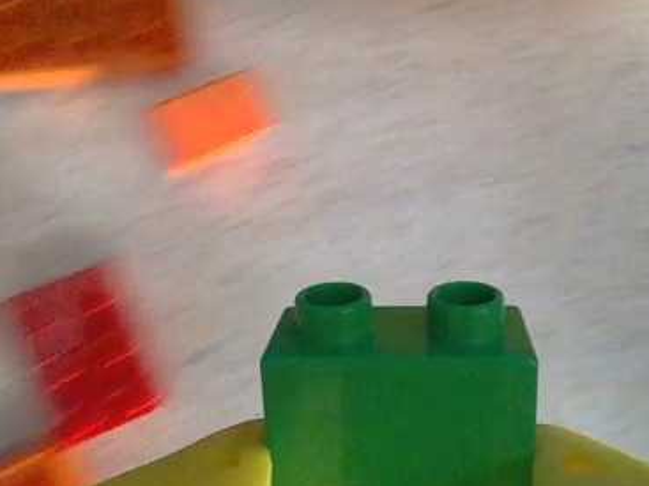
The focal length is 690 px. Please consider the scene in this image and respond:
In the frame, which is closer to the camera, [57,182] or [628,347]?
[57,182]

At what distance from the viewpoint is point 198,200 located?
235 millimetres

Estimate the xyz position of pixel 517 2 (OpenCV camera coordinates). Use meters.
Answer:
(0.074, -0.093, 0.256)

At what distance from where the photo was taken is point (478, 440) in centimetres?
7.9

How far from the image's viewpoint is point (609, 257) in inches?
10.60

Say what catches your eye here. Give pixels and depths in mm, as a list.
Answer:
- small green studded plastic brick (398, 460): 81 mm

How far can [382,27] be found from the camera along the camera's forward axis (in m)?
0.245

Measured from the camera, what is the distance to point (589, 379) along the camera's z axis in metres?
0.270

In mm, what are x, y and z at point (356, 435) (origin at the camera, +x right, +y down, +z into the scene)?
(4, 22, 81)

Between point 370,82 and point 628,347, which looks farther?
point 628,347

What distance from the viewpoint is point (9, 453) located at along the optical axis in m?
0.223

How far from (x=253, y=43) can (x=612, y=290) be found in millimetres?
170

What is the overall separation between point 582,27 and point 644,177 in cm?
6.7

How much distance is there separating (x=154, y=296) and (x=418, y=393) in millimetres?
168

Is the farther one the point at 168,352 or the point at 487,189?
the point at 487,189

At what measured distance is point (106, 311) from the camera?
8.27 inches

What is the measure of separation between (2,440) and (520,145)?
203mm

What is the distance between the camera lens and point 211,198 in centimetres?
23.5
